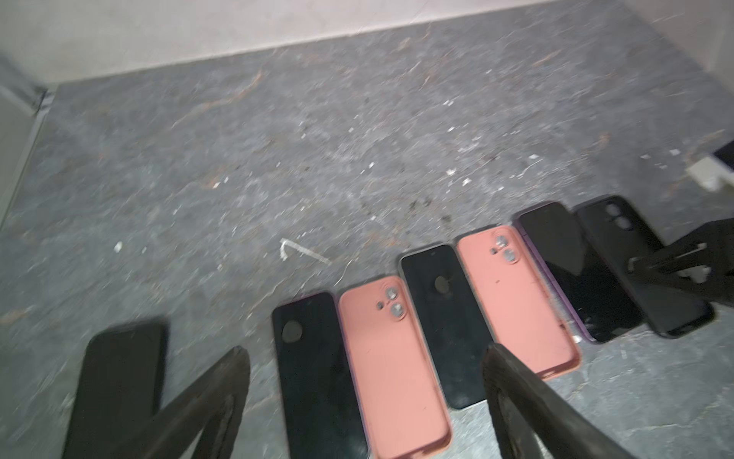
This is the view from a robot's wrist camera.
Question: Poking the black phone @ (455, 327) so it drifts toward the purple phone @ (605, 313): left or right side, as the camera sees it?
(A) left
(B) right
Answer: (A)

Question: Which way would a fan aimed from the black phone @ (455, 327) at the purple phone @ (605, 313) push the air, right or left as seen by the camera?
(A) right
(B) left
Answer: (A)

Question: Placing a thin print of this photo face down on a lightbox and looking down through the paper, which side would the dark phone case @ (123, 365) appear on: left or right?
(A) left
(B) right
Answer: (B)

